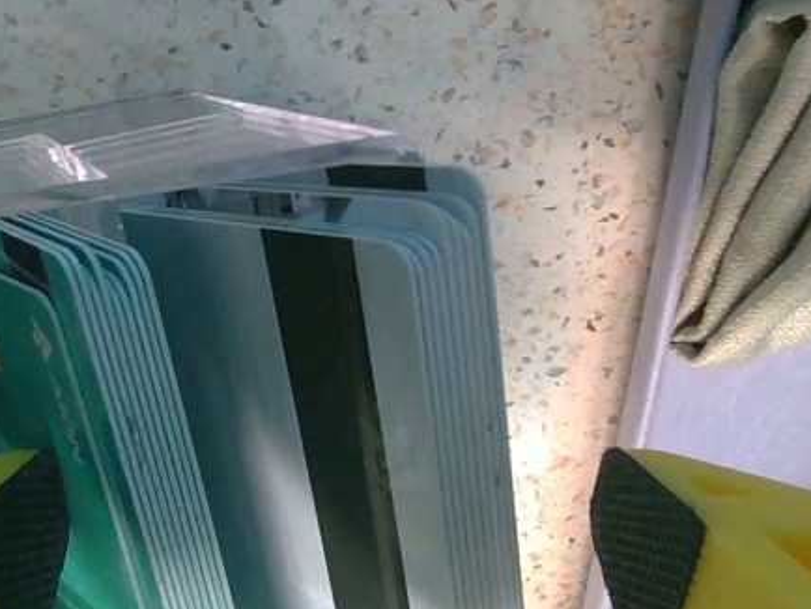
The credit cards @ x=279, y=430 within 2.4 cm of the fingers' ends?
Yes
